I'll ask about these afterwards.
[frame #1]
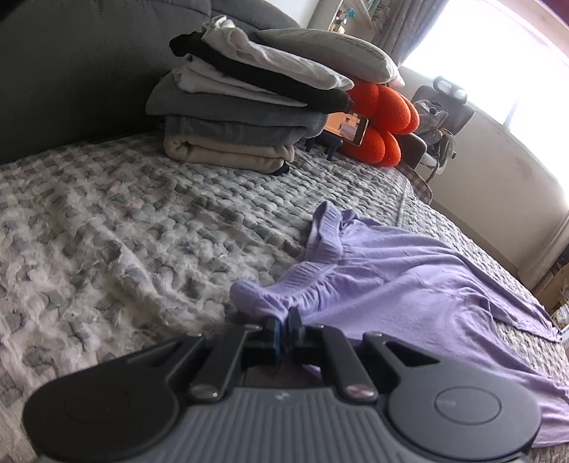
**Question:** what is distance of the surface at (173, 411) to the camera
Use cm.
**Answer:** 5.1 centimeters

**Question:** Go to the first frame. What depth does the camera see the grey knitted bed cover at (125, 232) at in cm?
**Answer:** 20.3 centimeters

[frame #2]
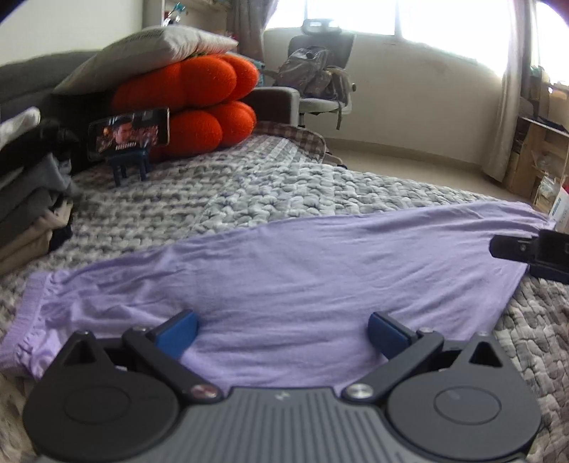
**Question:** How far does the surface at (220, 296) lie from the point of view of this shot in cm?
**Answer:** 16.2 centimeters

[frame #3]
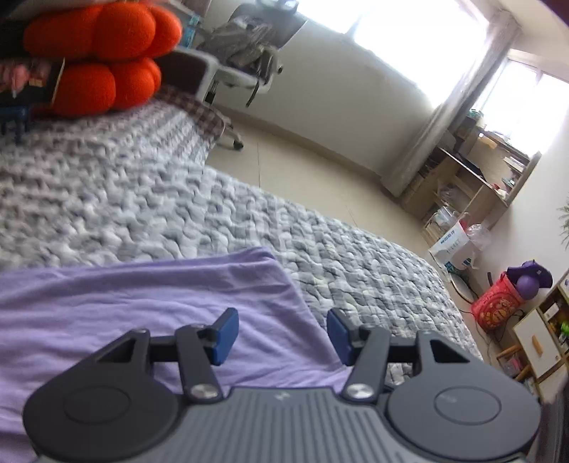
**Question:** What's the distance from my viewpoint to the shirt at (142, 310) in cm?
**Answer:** 15.4 centimeters

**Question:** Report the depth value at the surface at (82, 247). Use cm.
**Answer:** 16.9 centimeters

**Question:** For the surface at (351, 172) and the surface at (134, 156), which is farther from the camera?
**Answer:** the surface at (351, 172)

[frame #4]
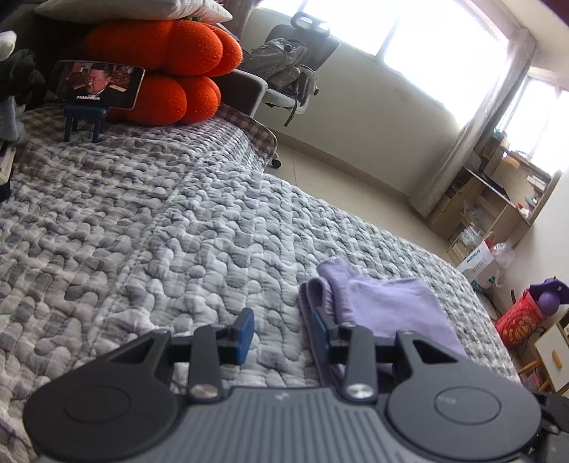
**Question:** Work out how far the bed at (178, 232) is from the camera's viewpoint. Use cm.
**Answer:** 23.0 centimeters

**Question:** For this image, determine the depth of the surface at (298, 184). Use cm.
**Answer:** 164.0 centimeters

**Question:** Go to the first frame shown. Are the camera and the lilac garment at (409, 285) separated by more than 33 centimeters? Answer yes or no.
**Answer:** no

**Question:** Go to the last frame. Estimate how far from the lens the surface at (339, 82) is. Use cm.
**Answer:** 189.2 centimeters

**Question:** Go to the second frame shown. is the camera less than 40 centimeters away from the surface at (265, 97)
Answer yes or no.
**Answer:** no

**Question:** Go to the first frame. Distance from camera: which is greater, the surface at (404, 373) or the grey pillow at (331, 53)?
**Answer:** the grey pillow at (331, 53)

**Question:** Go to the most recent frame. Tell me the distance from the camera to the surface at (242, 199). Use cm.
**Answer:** 31.5 centimeters

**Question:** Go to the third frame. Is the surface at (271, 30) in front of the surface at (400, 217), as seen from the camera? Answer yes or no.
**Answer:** yes

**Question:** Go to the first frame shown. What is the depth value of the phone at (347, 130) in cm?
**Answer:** 54.3 centimeters

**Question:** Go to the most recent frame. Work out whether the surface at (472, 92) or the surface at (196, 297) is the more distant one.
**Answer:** the surface at (472, 92)

